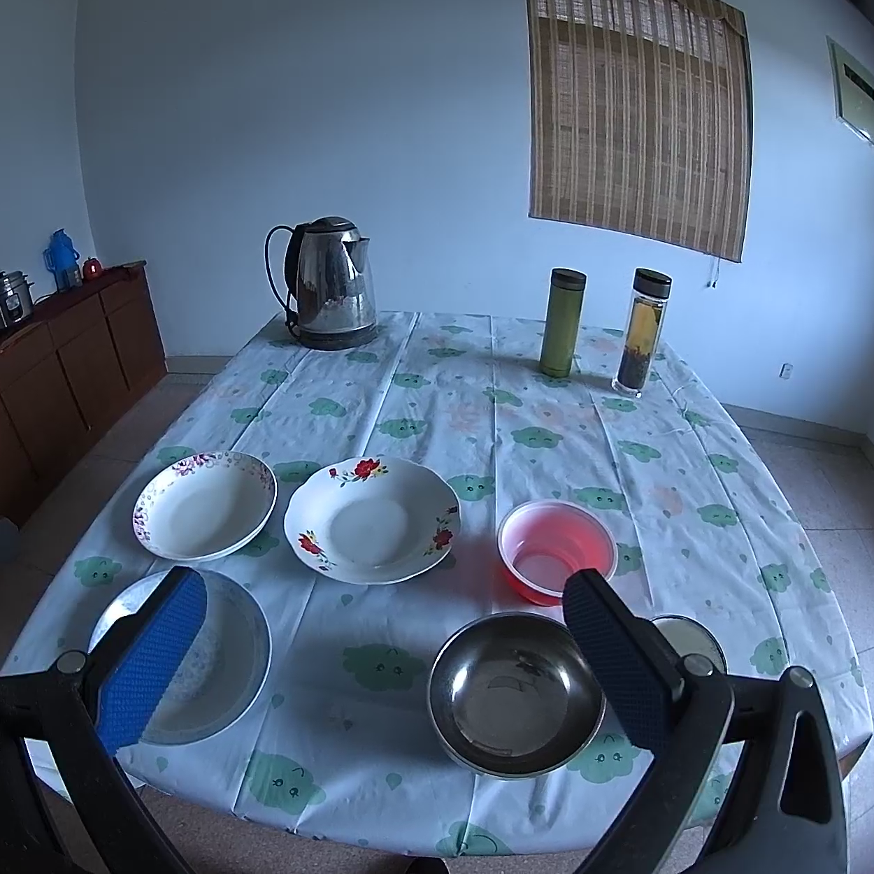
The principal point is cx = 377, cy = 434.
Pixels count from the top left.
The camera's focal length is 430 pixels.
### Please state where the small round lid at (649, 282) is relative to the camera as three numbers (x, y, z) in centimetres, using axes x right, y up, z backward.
(41.6, 25.8, -54.5)

